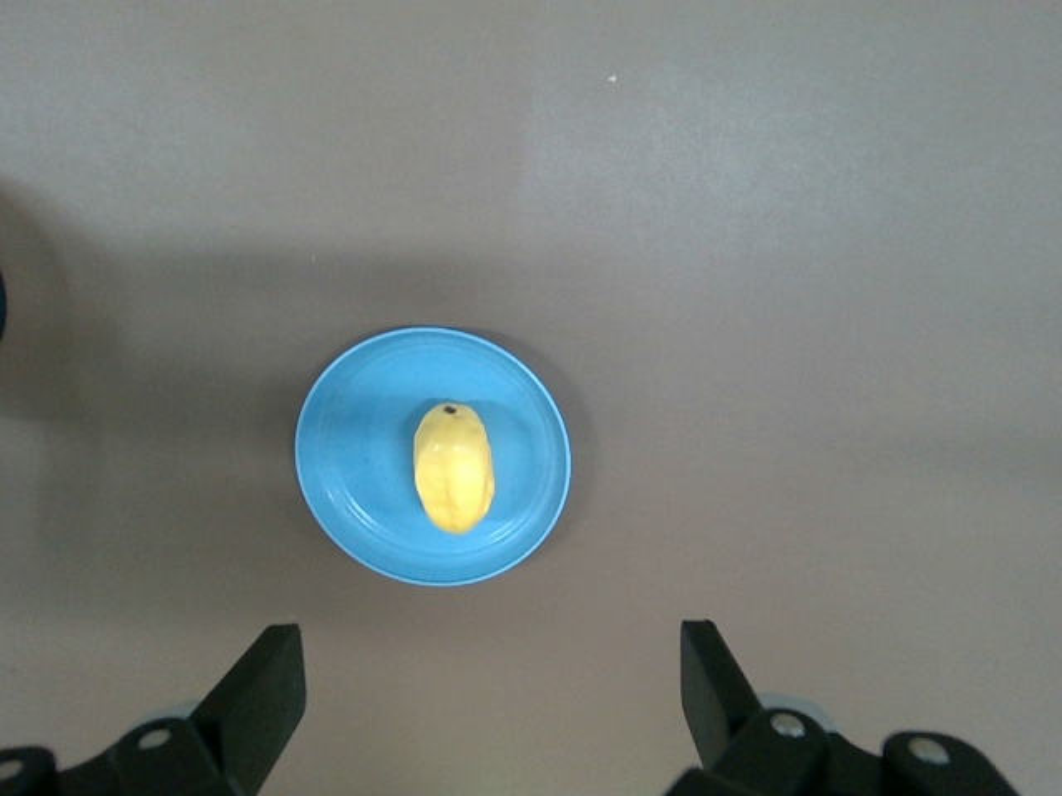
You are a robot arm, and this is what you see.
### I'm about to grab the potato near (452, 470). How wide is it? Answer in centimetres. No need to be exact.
5 cm

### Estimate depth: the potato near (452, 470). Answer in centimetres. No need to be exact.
41 cm

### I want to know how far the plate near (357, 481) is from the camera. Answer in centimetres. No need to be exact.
48 cm

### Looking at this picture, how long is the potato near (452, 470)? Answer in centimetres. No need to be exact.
9 cm

